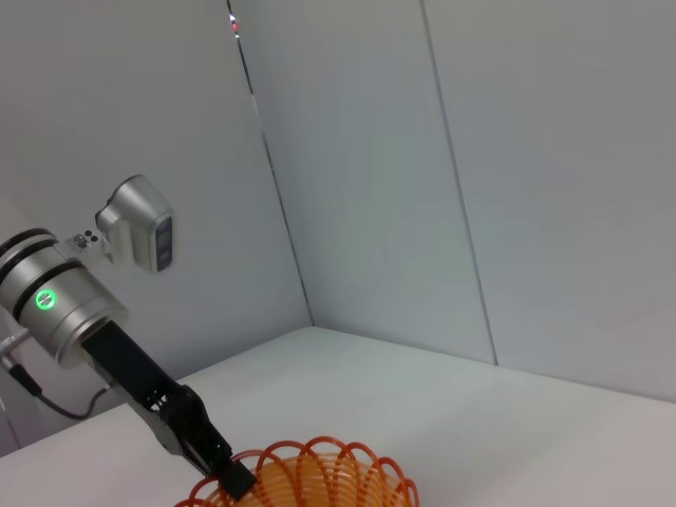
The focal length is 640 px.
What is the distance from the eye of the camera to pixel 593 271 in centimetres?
54.0

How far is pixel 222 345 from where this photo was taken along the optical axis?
951 mm

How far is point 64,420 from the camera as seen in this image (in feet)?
2.846

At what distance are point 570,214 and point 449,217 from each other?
154 mm

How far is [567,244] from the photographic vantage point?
55.3cm

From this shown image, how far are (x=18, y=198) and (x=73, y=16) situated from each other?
245 mm

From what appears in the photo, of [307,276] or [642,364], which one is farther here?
[307,276]

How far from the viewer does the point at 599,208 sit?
51.5 cm

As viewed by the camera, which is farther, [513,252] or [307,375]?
[307,375]

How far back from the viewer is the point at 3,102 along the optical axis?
0.794 m

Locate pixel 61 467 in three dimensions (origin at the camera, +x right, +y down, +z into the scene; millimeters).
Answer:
(-312, 234, 711)

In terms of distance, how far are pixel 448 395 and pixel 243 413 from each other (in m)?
0.240

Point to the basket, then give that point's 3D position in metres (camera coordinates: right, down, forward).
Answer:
(311, 481), at (-0.024, 0.160, 0.456)

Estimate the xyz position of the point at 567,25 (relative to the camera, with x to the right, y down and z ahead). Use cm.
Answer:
(16.8, -17.3, 48.6)

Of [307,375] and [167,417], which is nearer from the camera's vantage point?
[167,417]

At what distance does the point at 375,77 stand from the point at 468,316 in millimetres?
280

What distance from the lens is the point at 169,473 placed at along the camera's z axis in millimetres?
627

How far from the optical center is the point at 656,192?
0.472m
